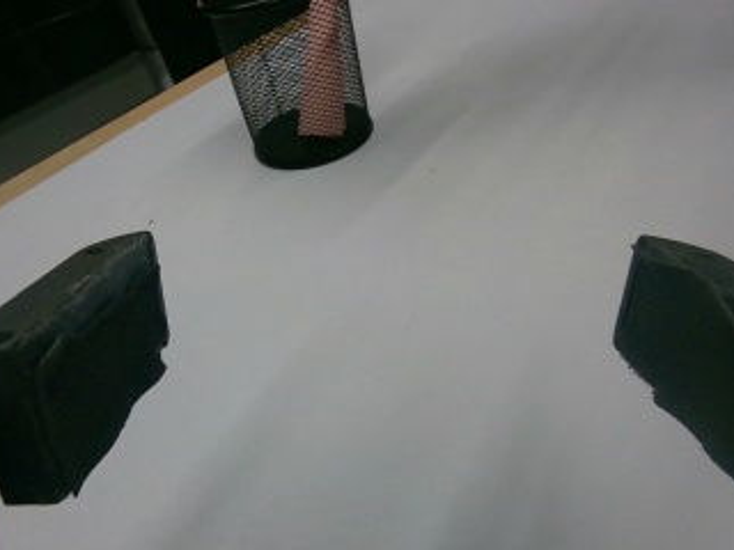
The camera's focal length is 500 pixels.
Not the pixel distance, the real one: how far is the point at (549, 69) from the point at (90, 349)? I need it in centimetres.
36.8 cm.
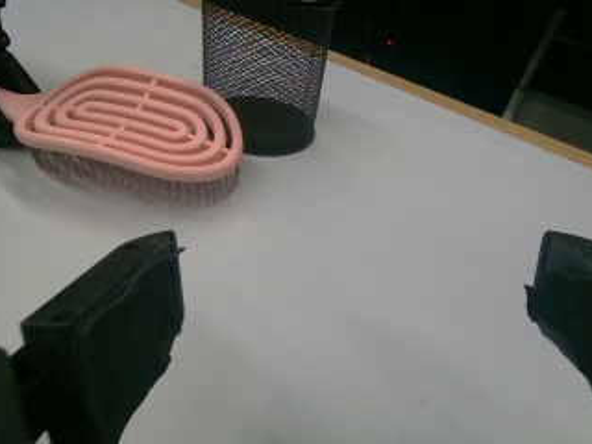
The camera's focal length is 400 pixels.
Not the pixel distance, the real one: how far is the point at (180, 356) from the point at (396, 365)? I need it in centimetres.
8.6 cm.
